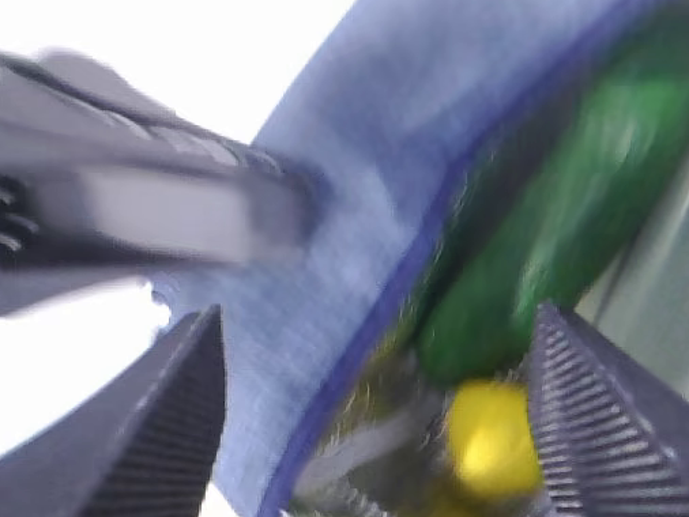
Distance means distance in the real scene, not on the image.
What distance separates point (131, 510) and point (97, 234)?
9.6 centimetres

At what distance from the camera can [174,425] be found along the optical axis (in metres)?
0.099

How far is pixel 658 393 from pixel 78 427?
2.87 inches

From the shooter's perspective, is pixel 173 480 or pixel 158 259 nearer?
pixel 173 480

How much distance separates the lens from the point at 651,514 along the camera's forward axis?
0.074m

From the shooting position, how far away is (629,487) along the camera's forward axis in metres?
0.080

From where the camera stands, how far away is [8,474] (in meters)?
0.075

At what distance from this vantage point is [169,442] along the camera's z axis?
0.096 meters

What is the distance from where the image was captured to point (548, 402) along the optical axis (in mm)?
109

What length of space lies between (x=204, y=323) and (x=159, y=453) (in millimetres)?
24

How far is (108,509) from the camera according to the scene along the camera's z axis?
76mm

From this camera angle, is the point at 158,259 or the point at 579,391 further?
the point at 158,259

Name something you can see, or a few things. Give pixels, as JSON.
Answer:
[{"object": "lemon", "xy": [492, 436]}, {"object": "cucumber", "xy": [553, 223]}]

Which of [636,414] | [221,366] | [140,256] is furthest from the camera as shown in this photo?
[140,256]

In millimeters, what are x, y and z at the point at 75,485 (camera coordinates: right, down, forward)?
(-27, 23, 72)

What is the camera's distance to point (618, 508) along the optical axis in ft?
0.274

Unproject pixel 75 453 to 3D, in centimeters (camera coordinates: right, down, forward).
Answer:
(-3.0, 2.2, 7.8)

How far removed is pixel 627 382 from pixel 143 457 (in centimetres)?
6.3
